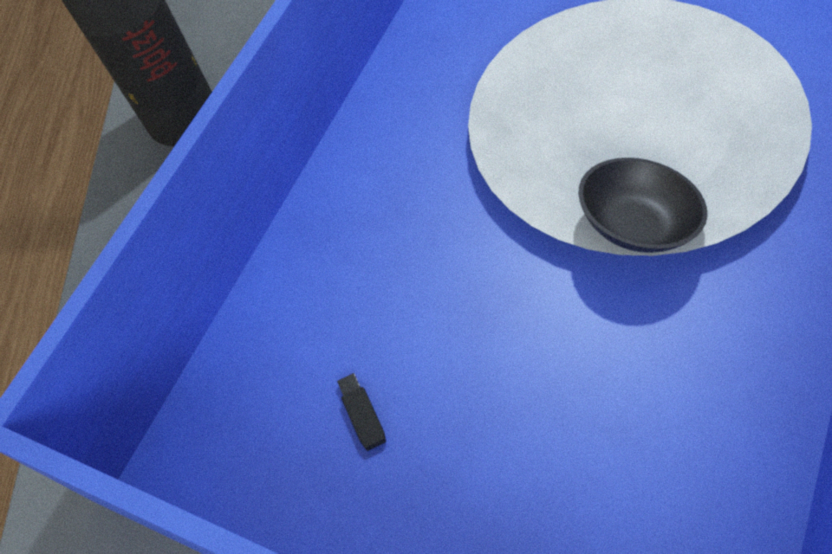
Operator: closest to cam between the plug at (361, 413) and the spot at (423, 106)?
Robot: The plug at (361, 413)
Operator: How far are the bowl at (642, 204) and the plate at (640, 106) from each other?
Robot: 9.5 cm
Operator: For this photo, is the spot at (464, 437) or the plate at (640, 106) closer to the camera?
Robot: The spot at (464, 437)
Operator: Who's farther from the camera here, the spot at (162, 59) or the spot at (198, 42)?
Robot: The spot at (198, 42)
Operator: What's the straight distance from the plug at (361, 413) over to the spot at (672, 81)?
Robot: 33.0 cm
